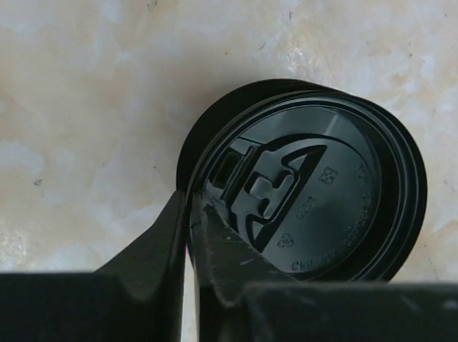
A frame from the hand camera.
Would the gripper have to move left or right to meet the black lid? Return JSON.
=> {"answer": "right"}
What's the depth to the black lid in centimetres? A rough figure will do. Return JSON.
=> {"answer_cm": 16}
